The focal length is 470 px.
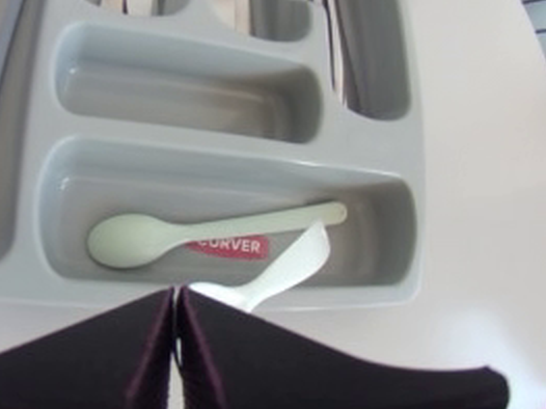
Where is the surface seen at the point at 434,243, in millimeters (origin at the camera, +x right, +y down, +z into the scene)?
(111, 27, 308)

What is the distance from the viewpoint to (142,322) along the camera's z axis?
7.5 centimetres

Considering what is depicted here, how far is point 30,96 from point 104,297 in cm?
8.6

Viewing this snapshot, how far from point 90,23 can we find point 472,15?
35.6 cm

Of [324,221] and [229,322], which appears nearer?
[229,322]

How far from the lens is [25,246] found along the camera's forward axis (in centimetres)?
16.2

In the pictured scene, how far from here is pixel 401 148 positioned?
249 millimetres

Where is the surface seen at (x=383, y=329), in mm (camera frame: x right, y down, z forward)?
(68, 75, 276)

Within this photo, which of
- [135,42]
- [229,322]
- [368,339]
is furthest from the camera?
[368,339]

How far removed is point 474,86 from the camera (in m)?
0.36

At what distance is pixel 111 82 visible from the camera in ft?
0.69

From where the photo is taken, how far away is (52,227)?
191 mm

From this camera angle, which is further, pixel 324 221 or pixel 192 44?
pixel 324 221

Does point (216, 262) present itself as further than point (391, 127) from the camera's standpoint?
No

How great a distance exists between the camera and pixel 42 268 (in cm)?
16.5

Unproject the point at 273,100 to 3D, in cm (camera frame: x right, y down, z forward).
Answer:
(0.1, -5.5, 24.7)

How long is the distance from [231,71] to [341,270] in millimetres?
120

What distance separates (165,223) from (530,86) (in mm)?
393

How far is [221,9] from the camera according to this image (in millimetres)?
257

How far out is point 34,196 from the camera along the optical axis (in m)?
0.17

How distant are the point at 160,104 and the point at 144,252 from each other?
73 mm

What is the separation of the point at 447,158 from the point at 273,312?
178 mm

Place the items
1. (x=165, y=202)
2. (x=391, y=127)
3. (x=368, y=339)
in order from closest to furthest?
(x=165, y=202), (x=391, y=127), (x=368, y=339)
